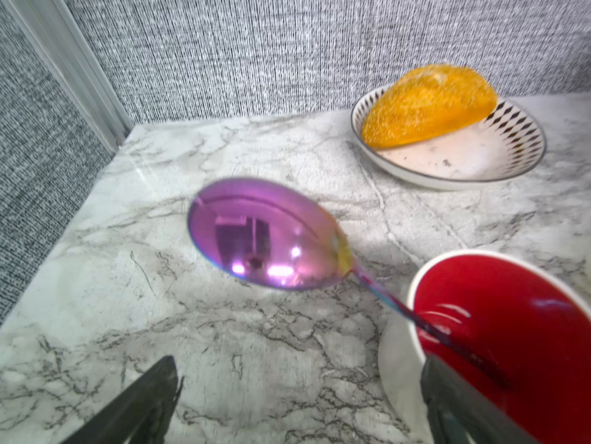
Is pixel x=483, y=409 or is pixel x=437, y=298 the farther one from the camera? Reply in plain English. Pixel x=437, y=298 is further.
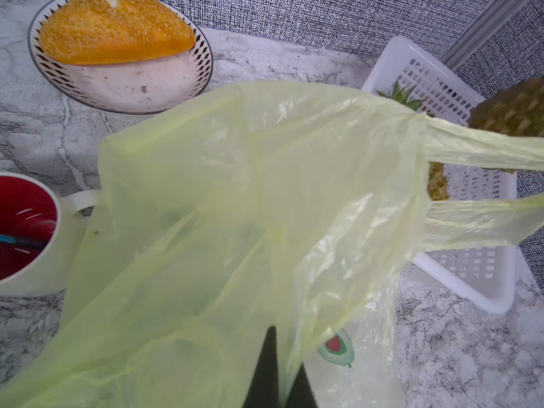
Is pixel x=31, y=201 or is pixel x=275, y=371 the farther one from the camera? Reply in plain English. Pixel x=31, y=201 is further.
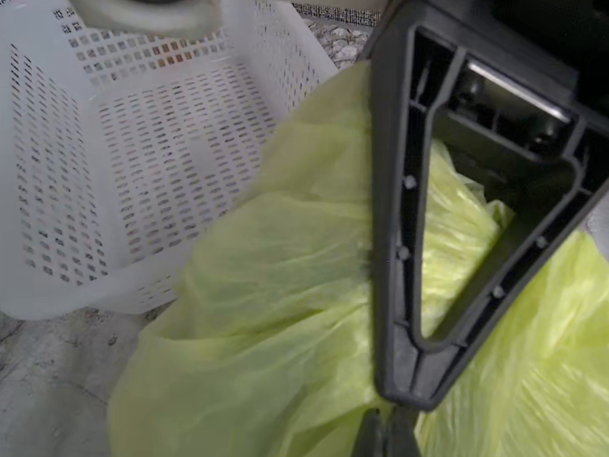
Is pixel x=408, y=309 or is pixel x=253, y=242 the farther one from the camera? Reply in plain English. Pixel x=253, y=242 is further.
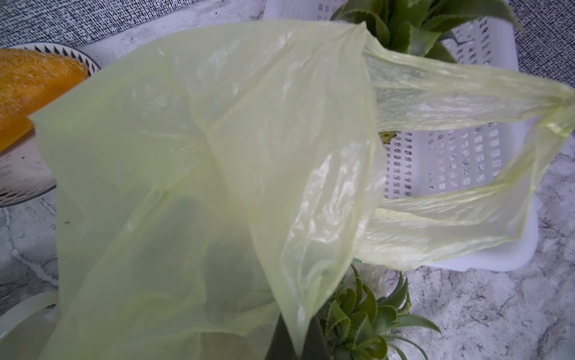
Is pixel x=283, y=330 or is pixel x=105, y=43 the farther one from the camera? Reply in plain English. Pixel x=105, y=43 is further.
